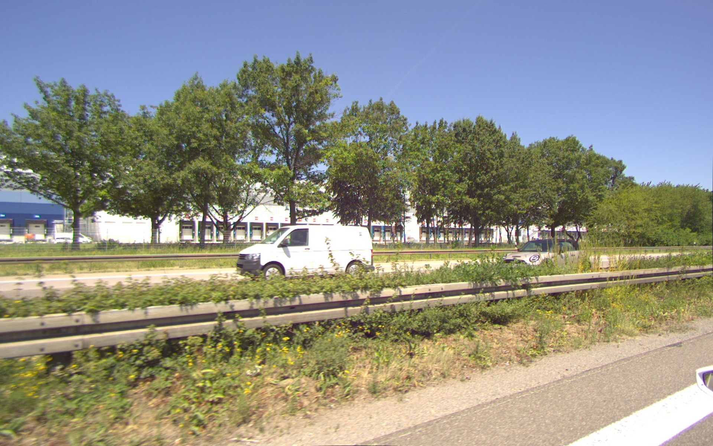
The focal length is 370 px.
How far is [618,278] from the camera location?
7.23 metres

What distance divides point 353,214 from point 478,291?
46.8 m

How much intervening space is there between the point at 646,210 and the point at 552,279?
224ft

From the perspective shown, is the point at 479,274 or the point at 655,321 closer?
the point at 479,274

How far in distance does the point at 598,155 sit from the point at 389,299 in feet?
247

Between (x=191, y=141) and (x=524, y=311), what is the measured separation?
3049 cm

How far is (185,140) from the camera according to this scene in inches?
1318

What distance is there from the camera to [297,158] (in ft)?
131

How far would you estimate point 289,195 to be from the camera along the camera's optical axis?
3442cm

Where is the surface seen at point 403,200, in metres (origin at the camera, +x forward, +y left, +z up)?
(58.62, -7.14, 3.84)

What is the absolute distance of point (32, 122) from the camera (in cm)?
3159

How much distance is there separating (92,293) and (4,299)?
1.60 meters

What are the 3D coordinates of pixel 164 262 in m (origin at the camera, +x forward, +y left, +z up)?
(21.88, 11.68, -2.14)

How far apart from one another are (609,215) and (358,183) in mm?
38621

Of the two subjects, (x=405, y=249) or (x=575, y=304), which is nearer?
(x=575, y=304)

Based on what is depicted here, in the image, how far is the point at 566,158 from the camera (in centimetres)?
6086

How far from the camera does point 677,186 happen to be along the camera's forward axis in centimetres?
6293

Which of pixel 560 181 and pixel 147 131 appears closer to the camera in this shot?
pixel 147 131

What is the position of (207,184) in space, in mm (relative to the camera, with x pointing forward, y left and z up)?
(30714, 12771, 3324)

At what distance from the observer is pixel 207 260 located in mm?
23090

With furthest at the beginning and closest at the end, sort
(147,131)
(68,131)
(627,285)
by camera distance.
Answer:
(147,131) → (68,131) → (627,285)

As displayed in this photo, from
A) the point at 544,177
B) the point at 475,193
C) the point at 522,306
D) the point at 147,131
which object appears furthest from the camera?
the point at 544,177

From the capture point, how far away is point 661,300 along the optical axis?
23.4 feet
